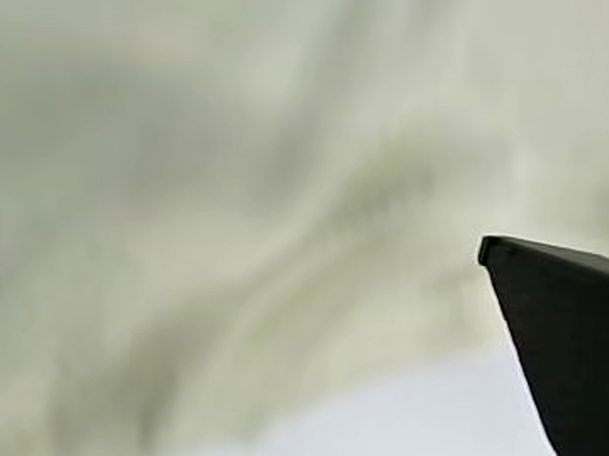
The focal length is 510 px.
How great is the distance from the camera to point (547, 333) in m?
0.086

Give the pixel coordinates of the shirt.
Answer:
(206, 31)

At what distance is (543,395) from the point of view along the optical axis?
3.43 inches

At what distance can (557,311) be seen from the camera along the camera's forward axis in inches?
3.30

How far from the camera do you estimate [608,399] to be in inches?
2.86

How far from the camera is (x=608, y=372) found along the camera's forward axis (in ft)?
0.239

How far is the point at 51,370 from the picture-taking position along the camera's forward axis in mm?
118

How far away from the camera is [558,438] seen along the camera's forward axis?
8.3 centimetres

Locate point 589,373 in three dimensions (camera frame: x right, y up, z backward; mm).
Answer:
(38, -20, -76)

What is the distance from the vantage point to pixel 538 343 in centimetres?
8.8
